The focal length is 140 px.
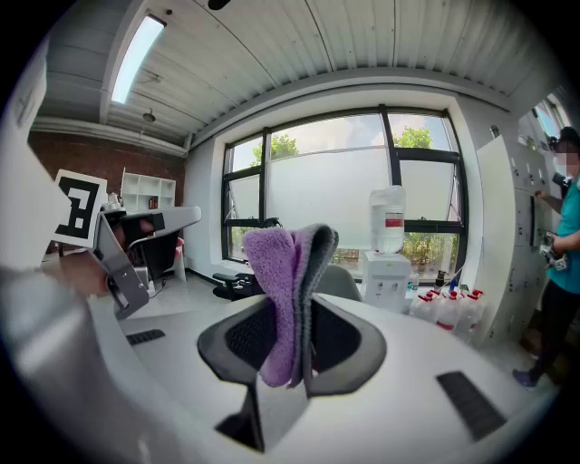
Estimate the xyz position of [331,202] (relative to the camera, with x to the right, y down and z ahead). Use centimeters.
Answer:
(46.6, -31.9, 160.3)

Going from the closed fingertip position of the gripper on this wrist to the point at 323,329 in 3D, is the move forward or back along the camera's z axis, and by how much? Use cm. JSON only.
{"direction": "back", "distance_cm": 2.6}

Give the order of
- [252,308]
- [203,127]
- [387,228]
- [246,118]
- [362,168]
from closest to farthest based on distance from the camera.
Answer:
[252,308]
[387,228]
[362,168]
[246,118]
[203,127]

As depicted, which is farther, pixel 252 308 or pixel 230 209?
pixel 230 209

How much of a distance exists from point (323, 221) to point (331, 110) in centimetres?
148.7

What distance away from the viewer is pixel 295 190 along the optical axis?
5.870 feet

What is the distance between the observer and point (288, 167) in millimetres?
1810

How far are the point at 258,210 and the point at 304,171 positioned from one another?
859mm

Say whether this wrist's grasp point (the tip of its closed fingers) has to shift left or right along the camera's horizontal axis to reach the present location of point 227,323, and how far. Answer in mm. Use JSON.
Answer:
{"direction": "left", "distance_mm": 28}

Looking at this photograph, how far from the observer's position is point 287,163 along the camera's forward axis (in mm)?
1812

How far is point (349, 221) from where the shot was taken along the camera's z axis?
1.533 m

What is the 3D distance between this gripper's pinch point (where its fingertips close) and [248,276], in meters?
1.629

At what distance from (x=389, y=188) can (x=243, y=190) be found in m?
2.074

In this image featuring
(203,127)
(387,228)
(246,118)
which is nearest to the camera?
(387,228)

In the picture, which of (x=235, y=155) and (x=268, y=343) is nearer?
(x=268, y=343)

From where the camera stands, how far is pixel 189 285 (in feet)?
6.669

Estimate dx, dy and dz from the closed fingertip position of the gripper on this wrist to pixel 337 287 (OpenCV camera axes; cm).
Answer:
(30.5, 33.9, 73.7)

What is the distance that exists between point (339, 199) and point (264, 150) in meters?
1.330

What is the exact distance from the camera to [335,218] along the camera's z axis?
159.6cm

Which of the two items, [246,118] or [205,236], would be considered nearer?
[246,118]

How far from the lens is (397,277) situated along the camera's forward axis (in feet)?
2.481

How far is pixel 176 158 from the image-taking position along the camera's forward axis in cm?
223.5

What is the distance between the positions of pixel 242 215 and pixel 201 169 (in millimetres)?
1230

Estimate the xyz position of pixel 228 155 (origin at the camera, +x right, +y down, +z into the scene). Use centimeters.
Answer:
(-120.9, -139.2, 226.7)

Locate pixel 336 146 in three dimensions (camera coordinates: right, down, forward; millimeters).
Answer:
(546, -1028, 1508)

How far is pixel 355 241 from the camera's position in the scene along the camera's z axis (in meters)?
1.518

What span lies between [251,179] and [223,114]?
1.273 m
